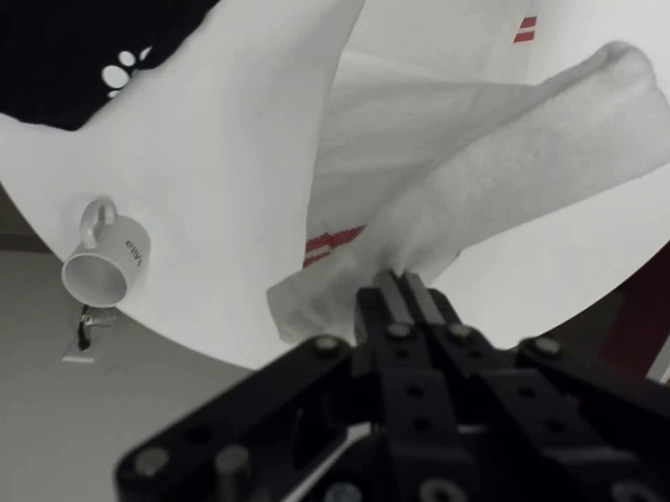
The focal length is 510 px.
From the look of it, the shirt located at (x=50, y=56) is 0.52 metres from the camera.
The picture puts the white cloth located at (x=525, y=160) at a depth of 0.16 metres.
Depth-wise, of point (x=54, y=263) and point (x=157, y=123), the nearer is point (x=157, y=123).
